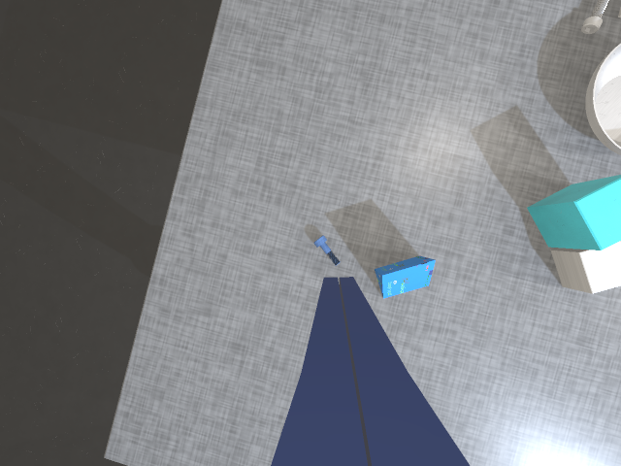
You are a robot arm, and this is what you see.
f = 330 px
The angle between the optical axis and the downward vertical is 4 deg.
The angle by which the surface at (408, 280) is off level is 58 deg.
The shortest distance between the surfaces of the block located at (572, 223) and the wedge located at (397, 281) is 3.9 inches.
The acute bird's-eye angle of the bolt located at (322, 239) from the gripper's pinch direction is 53 deg.
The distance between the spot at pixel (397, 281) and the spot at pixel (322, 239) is 2.8 inches.
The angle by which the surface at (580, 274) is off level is 89 deg.
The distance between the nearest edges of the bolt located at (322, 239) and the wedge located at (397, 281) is 1.2 inches.
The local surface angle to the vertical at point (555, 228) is 0 deg.
